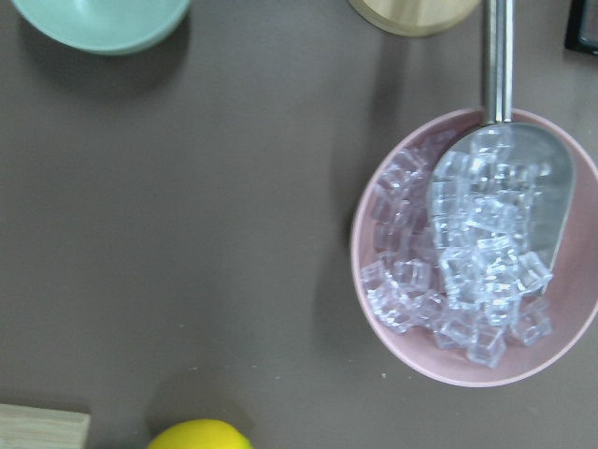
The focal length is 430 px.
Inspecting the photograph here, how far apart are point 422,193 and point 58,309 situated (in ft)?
1.04

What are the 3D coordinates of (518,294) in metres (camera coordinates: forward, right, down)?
(0.320, 0.162, 0.053)

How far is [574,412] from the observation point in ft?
1.41

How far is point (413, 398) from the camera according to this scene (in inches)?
16.00

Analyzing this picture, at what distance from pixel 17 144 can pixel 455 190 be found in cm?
34.9

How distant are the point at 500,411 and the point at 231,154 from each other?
354 mm

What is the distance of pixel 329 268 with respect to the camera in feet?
1.28

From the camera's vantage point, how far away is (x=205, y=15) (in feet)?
1.21

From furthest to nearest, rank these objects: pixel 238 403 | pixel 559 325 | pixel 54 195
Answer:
1. pixel 238 403
2. pixel 54 195
3. pixel 559 325

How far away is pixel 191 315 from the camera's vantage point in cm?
37.7

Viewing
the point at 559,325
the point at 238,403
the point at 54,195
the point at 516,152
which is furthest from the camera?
the point at 238,403

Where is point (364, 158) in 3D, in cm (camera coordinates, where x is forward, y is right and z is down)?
(39.1, 5.9, -5.8)

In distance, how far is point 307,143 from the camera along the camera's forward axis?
384mm

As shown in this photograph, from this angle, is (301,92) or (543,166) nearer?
(543,166)

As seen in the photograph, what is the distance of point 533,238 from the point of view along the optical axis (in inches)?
12.73

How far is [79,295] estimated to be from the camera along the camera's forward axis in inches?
14.35

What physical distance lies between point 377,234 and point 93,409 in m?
0.29

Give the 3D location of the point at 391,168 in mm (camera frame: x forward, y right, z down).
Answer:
(323, 69, -41)

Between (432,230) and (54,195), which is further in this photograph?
(54,195)

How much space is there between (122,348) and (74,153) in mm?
169

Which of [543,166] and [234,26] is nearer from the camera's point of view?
[543,166]

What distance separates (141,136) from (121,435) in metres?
0.26

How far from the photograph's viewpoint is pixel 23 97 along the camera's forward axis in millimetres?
352
